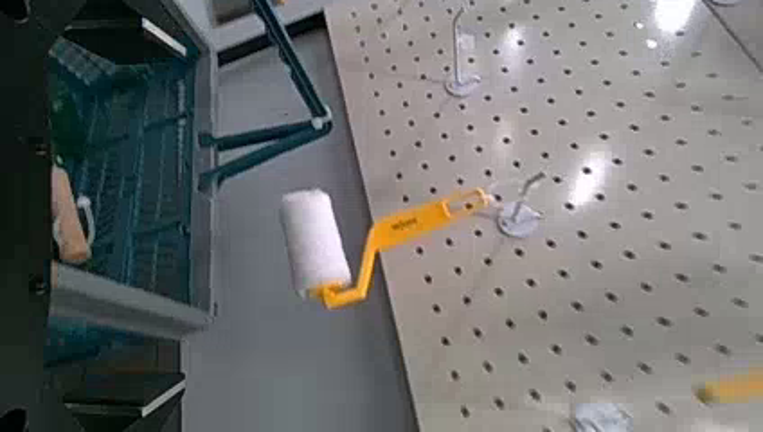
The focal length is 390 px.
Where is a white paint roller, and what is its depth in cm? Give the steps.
Position in the image: (314, 238)
Edges: (289, 247), (339, 233)
Apparent size = sqrt((339 - 289)^2 + (247 - 233)^2) = 52 px
Actual size: about 3.9 cm
Distance from the camera = focal length * actual size / apparent size = 390 * 3.9 / 52 = 29.2 cm
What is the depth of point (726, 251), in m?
0.32
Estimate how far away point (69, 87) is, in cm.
39.7
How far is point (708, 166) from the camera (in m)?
0.34
